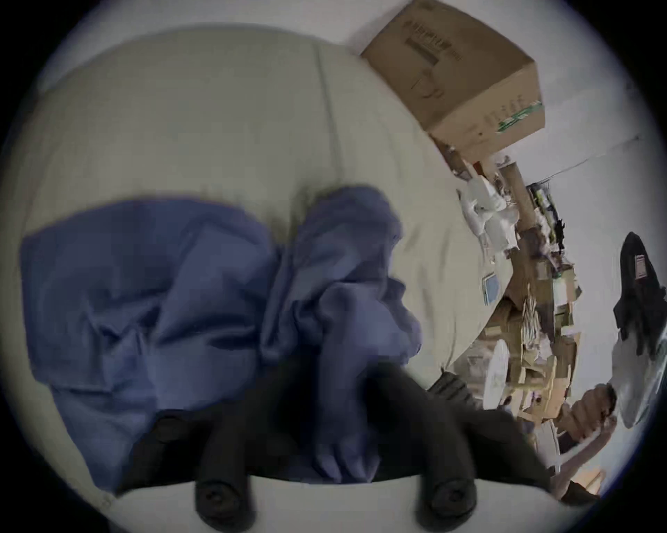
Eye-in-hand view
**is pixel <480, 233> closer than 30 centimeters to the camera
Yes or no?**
No

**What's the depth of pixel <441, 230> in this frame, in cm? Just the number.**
30.9

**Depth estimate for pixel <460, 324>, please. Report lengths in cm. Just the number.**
30.2

